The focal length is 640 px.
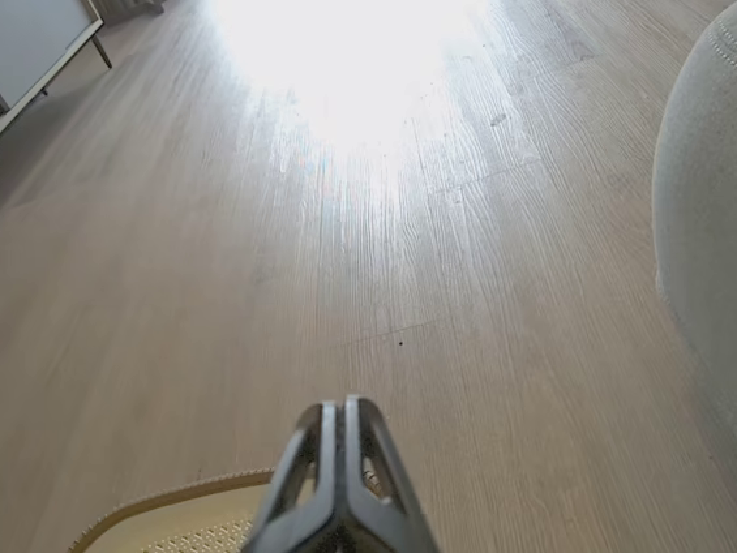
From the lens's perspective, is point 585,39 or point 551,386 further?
point 585,39

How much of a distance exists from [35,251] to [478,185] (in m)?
1.020

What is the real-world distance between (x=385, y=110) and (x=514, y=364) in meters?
0.783

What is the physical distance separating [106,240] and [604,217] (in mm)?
989

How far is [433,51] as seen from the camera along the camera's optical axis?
1510mm

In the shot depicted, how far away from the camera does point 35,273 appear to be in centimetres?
134.7

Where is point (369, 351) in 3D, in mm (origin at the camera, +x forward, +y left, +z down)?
(808, -1, 95)

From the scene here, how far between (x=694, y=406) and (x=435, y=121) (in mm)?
773

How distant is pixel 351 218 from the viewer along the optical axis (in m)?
1.075

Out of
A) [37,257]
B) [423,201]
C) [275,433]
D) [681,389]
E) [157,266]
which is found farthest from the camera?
[37,257]

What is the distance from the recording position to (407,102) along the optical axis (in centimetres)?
134.8

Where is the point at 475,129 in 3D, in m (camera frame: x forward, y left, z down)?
(1.159, -0.186, -0.256)

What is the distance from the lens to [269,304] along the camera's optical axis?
966 mm

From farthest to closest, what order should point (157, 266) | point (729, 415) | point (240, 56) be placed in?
point (240, 56) → point (157, 266) → point (729, 415)

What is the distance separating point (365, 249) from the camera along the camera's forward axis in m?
0.993

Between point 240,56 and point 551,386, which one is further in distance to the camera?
point 240,56

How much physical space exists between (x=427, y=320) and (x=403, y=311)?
0.040 meters

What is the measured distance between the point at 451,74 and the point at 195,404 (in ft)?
2.904

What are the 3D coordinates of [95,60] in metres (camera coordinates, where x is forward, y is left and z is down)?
(2.754, 1.170, -0.925)

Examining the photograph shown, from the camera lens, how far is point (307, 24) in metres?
2.052

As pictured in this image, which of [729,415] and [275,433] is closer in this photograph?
[729,415]

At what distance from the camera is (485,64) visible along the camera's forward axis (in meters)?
1.354

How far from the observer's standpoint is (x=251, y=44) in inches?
82.44
